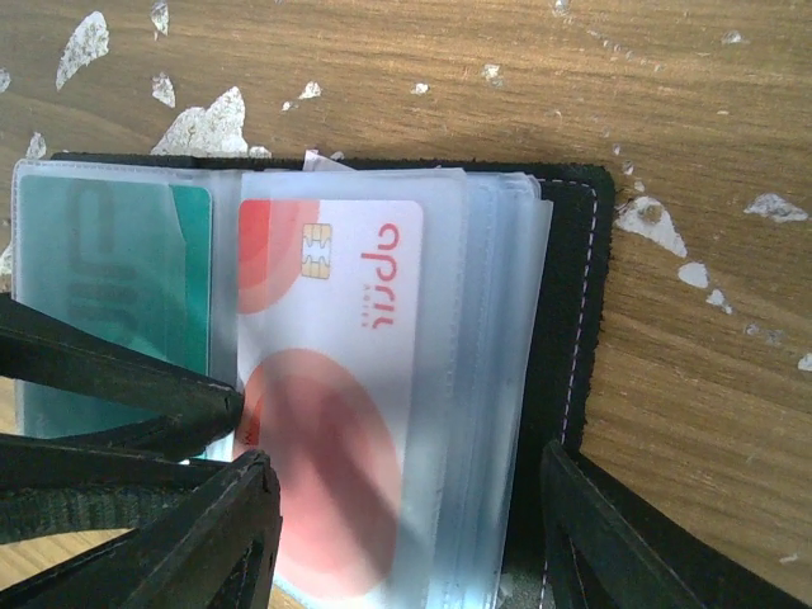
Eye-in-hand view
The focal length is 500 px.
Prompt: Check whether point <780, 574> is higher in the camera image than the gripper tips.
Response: No.

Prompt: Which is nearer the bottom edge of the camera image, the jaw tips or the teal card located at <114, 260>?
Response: The jaw tips are closer to the bottom edge than the teal card located at <114, 260>.

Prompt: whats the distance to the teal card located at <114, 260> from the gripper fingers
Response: Estimated at 9.0 centimeters.

